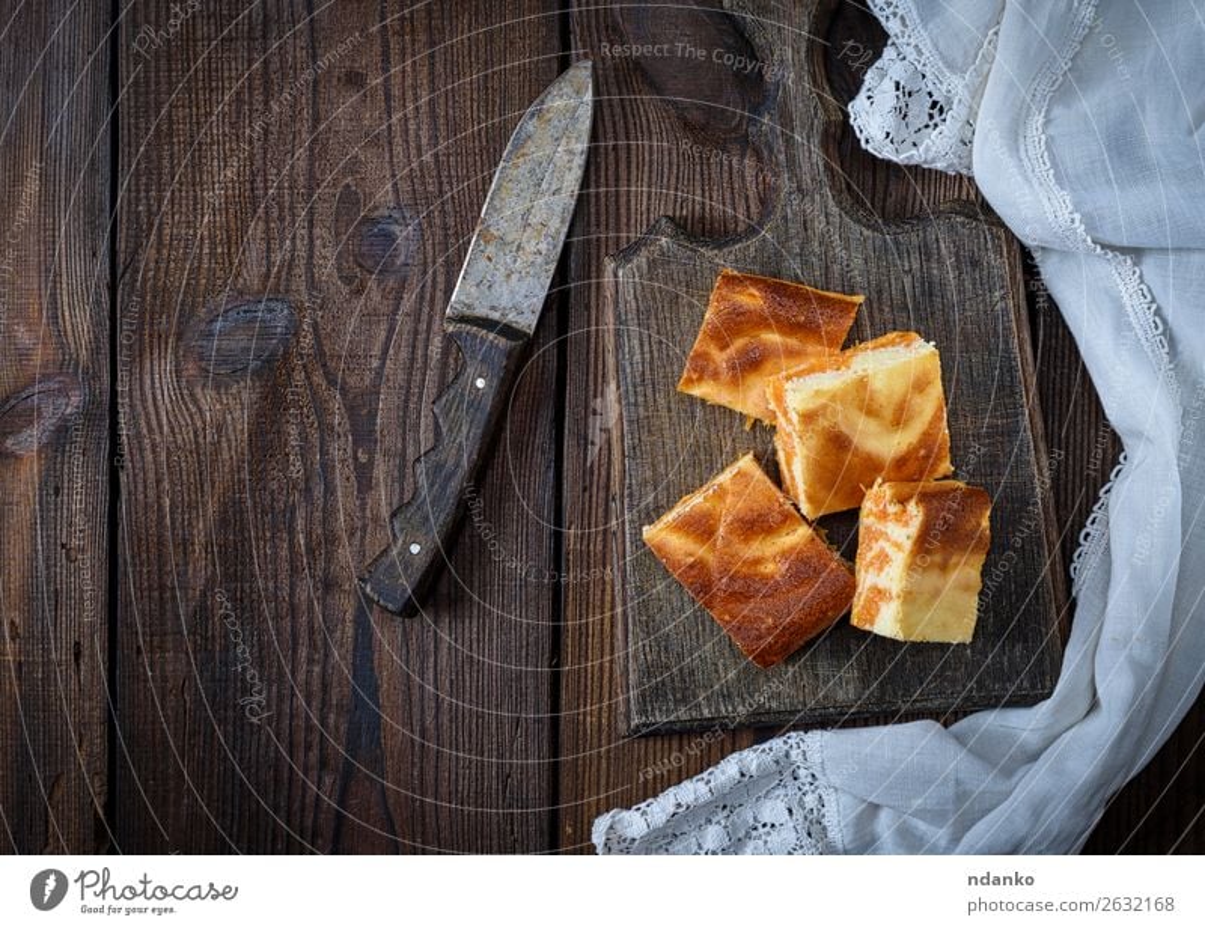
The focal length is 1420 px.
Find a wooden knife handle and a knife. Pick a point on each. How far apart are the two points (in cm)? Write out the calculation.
Wooden knife handle: at (445, 467), depth ≈ 59.4 cm
Knife: at (491, 328), depth ≈ 59.8 cm
Gap across the image ≈ 6.1 cm
Depth gap = 59.8 - 59.4 = 0.4 cm
Straight-line distance = sqrt(gap across the image^2 + depth gap^2) = sqrt(6.1^2 + 0.4^2) = 6.1 cm
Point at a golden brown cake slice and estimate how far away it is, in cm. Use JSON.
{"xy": [753, 562], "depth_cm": 58.3}
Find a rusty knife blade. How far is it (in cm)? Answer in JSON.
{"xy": [529, 210], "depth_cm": 60.0}
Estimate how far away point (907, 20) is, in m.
0.597
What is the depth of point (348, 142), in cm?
61.2
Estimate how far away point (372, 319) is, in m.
0.610
